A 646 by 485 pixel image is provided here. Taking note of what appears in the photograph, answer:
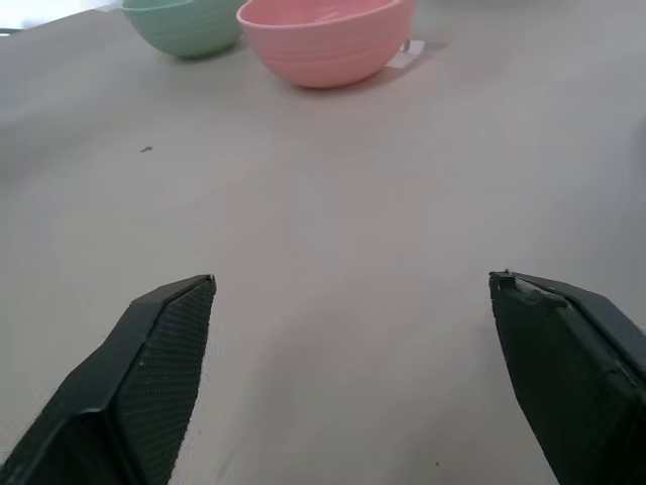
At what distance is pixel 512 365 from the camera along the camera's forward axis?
0.089 meters

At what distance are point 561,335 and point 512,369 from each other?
2.3 cm

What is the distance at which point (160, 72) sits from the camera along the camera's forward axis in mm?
409

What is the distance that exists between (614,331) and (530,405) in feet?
0.082

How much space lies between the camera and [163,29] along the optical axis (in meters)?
0.368

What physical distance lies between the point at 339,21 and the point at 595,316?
23.2 centimetres

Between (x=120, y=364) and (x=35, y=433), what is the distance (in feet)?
0.043

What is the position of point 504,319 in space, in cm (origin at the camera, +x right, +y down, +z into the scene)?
(4.4, 1.8, 9.3)

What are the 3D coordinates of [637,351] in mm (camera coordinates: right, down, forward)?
(49, 17, 61)

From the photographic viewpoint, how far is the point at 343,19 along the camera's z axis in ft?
0.797

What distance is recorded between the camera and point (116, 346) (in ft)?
0.214

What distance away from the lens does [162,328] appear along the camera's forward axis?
0.071 metres

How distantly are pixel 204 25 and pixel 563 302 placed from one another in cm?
39.9

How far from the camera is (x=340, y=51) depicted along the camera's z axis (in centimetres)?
26.2

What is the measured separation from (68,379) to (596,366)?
8.2 centimetres

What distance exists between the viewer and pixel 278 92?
0.325 meters

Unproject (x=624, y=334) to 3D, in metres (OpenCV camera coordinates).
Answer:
(0.050, 0.015, 0.064)

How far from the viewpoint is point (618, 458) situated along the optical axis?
59 millimetres
